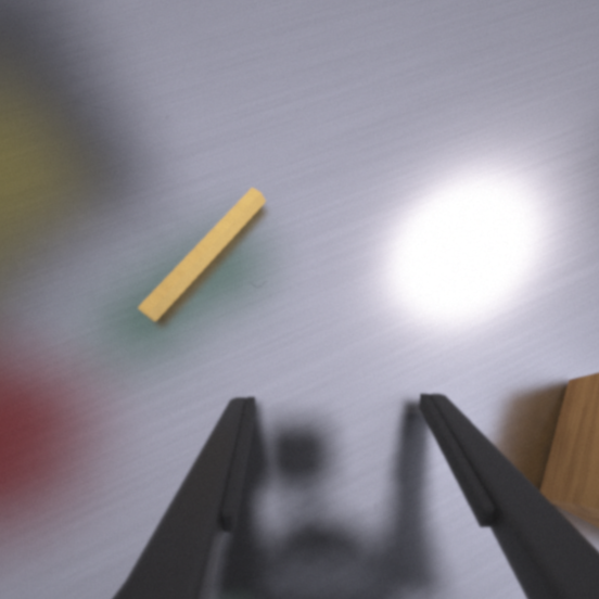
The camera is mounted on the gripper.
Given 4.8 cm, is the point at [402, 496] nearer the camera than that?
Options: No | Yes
No
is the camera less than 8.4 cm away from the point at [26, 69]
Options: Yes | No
No
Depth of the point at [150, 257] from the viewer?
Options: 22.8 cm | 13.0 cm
13.0 cm
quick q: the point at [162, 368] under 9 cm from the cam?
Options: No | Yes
No
